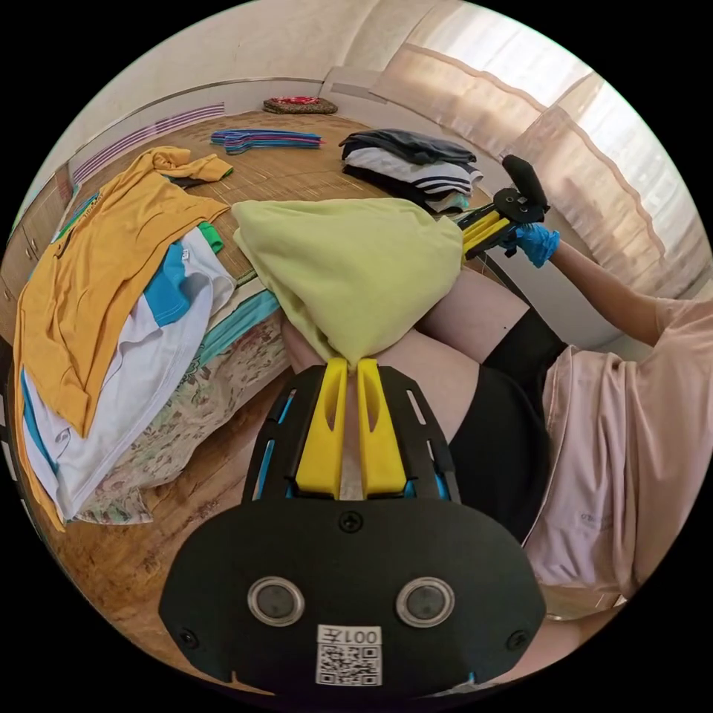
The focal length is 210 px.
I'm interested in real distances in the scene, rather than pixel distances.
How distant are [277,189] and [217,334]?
0.37 meters

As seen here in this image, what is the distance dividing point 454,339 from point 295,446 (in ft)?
1.04

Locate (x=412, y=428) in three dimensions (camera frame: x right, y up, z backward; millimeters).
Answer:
(21, -27, -81)

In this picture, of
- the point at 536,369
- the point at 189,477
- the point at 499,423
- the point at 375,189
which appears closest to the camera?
the point at 499,423

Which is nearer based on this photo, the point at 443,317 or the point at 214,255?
the point at 214,255

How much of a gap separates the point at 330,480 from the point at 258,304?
235 mm

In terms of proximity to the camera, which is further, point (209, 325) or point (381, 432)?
point (209, 325)

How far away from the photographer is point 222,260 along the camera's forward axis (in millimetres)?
244

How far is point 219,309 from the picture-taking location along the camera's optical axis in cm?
20.8

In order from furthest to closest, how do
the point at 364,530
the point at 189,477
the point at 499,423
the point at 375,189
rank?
the point at 189,477, the point at 375,189, the point at 499,423, the point at 364,530

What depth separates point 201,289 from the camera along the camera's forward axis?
0.629 ft

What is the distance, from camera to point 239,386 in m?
0.39

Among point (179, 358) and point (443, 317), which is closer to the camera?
point (179, 358)

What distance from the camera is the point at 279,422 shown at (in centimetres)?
8.1

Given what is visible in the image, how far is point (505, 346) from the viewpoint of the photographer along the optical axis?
0.27m

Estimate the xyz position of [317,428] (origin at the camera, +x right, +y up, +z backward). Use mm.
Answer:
(-17, -27, -81)

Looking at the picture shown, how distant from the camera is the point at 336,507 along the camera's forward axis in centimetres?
4.9

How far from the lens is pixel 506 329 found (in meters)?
0.28

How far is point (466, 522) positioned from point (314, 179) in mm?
628

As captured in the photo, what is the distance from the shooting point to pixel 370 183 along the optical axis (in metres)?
0.46

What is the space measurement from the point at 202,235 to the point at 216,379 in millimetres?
223

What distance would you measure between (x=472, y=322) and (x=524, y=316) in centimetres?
9.9

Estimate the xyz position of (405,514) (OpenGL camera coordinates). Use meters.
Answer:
(0.012, -0.042, -0.048)
